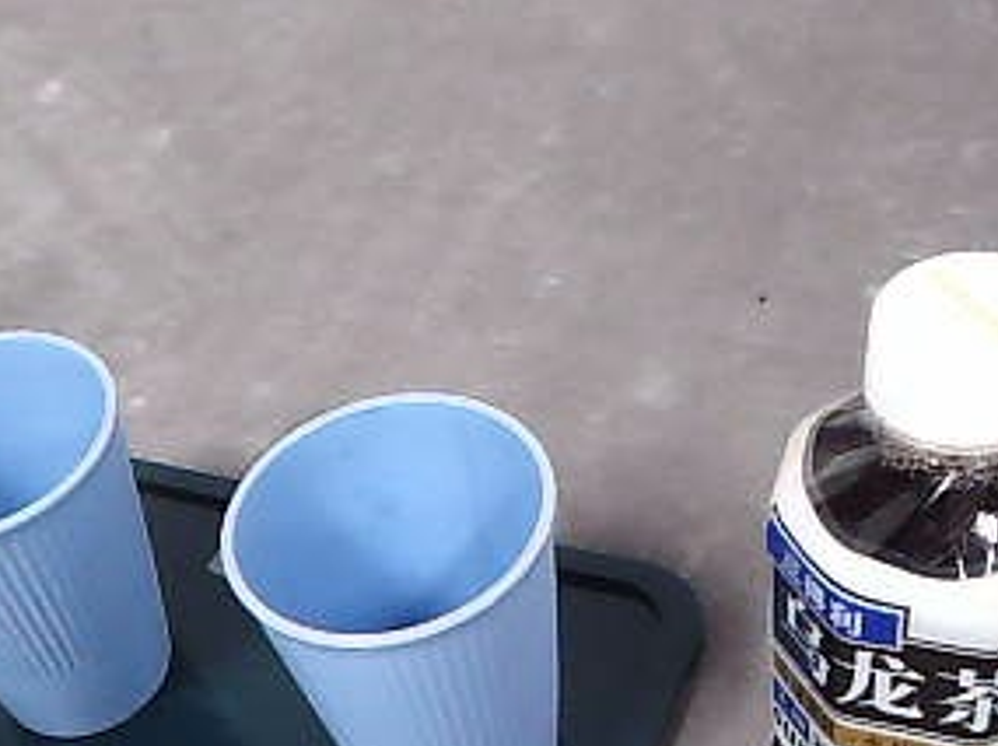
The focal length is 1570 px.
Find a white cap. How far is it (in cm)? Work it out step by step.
Pixel: (971, 323)
Opposite edges: (968, 253), (968, 450)
Apparent size = 450 - 253 = 197 px
Real size ≈ 3.2 cm
Distance = focal length * real size / apparent size = 1570 * 3.2 / 197 = 25.5 cm
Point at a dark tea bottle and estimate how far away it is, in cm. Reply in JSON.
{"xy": [950, 523], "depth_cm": 26.3}
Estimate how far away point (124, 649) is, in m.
0.471
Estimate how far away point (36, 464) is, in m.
0.474
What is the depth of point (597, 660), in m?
0.472
